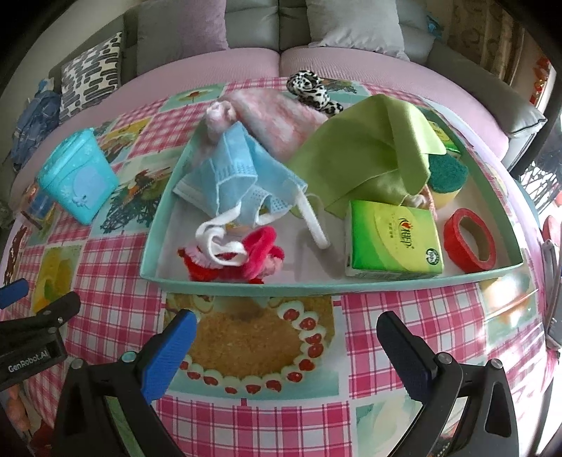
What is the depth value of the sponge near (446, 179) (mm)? 133
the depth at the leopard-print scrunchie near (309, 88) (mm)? 148
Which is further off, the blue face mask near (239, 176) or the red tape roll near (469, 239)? red tape roll
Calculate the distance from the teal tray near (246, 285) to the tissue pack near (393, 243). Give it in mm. 87
